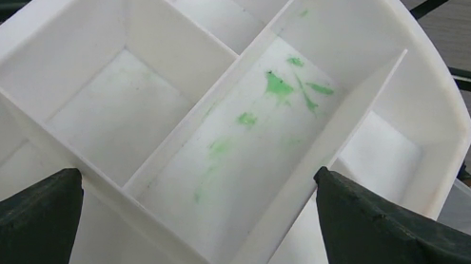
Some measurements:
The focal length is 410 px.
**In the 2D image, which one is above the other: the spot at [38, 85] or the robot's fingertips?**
the spot at [38, 85]

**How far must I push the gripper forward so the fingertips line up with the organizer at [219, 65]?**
around 46 mm

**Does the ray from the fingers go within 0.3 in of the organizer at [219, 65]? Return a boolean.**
false

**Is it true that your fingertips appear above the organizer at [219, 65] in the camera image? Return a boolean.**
false

